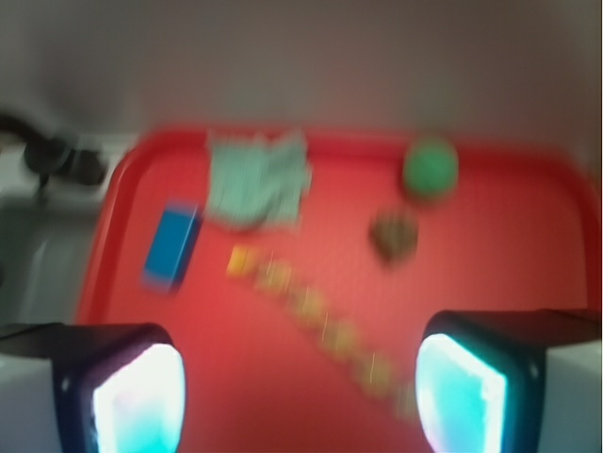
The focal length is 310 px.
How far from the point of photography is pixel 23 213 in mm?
305

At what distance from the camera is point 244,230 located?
0.913 ft

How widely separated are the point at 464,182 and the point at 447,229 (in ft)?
0.162

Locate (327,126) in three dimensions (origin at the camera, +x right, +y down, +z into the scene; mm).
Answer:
(38, -97, 289)

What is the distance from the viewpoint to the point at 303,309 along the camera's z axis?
0.851 ft

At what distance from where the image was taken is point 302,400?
24.3 cm

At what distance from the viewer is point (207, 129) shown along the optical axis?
0.300 m

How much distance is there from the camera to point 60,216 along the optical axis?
302mm

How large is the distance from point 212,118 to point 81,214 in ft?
0.532

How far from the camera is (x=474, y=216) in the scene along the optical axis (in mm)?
269

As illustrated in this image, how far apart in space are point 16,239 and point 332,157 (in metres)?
0.331

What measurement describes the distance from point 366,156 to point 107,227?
0.245m

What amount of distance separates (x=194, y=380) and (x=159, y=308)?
6.8 cm

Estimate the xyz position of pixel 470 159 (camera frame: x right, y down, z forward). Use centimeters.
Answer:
(16.9, -6.5, 27.8)

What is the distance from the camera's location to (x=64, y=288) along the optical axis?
0.937ft

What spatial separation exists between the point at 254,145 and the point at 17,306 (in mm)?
282

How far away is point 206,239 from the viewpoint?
28.0cm

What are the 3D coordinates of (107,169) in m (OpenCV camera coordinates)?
(-0.179, -0.062, 0.304)
